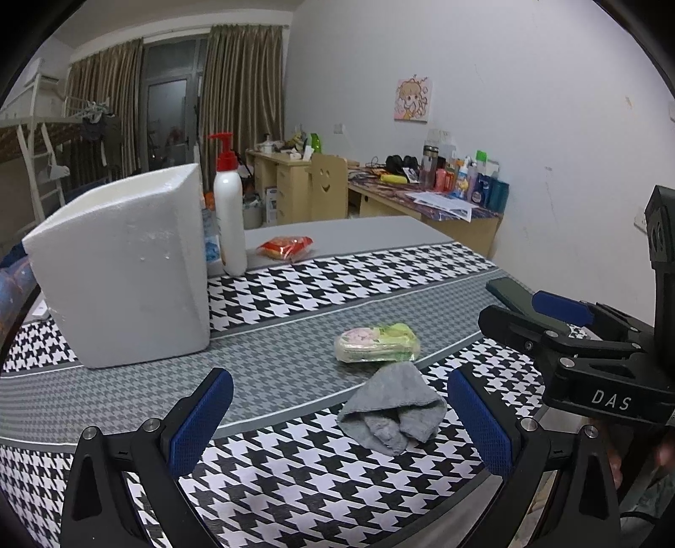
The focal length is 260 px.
How far is pixel (476, 391) from where the picture was taken, in millimeters? Tell me briefly.
Answer:
It's roughly 84 millimeters from the lens.
How far away does pixel (259, 218) sit from the point where this was shot, in millimeters? Tell me briefly.
Answer:
Depth: 2357 millimeters.
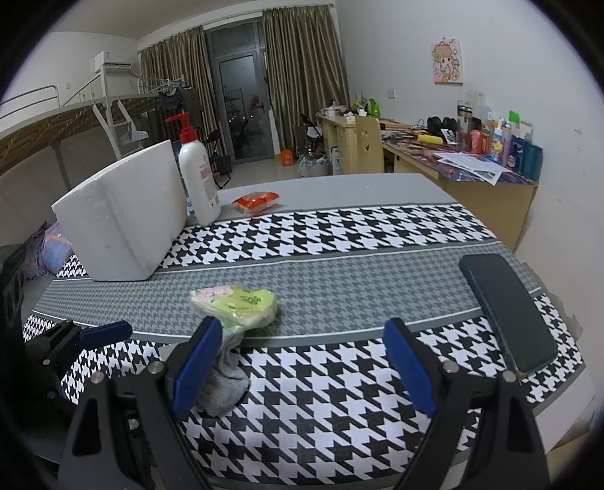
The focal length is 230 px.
How far is pixel (461, 107) from where the picture was taken, in millimeters? Tell me briefly.
Answer:
It's roughly 671 millimeters from the lens.
How far away does pixel (430, 293) sit from the point where this was shot, in millimeters? Tell me briefly.
Answer:
Depth: 206 millimeters.
